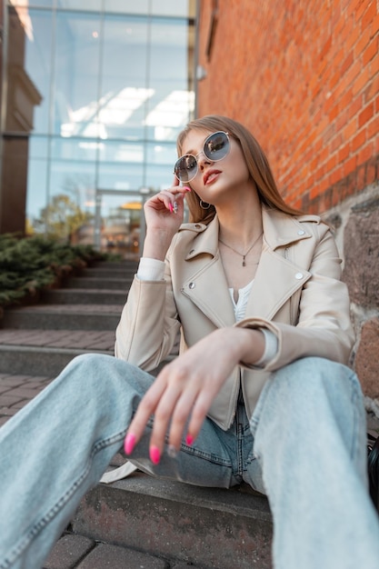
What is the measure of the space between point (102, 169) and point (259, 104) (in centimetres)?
976

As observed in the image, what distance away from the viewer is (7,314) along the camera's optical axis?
16.7ft

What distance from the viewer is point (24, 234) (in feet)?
45.1

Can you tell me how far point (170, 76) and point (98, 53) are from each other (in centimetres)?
238

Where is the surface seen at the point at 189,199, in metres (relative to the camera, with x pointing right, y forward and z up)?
(0.00, 2.03, 0.39)

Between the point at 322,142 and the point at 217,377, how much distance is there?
2.45 metres

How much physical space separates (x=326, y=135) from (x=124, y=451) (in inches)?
97.6

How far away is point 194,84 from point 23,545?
48.4 feet

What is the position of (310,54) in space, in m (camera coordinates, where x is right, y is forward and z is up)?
(0.88, 3.25, 1.66)

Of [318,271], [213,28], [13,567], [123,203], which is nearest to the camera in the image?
[13,567]

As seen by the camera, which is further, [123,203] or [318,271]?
[123,203]

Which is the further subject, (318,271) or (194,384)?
(318,271)

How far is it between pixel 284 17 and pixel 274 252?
320cm

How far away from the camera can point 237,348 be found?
111 centimetres

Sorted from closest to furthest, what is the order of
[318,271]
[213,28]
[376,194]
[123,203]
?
[318,271]
[376,194]
[213,28]
[123,203]

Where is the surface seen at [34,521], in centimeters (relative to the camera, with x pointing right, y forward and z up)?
(-38, 109, -58)

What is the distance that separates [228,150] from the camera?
68.8 inches

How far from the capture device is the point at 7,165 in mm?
14141

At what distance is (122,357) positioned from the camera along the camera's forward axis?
5.40ft

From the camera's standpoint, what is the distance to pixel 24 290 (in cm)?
548

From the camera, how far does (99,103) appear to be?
14.1 metres

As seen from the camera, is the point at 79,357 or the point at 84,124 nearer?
the point at 79,357

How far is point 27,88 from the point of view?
14.3m
